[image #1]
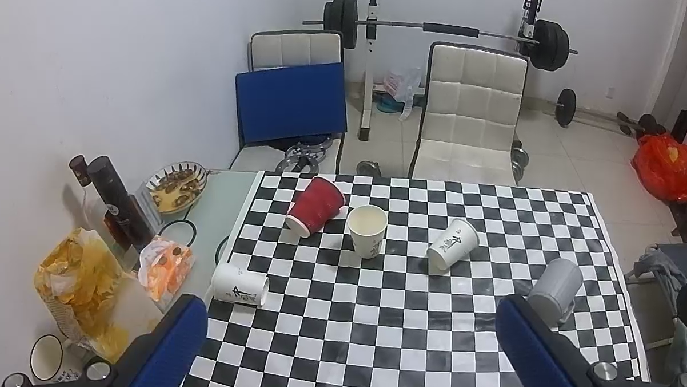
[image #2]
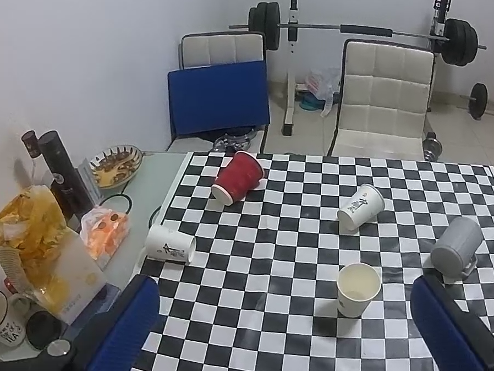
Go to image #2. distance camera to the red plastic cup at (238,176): 753 mm.
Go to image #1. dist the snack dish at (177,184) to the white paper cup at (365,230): 498 mm.
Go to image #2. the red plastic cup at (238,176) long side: 124 mm.
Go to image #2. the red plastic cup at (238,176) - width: 77 mm.
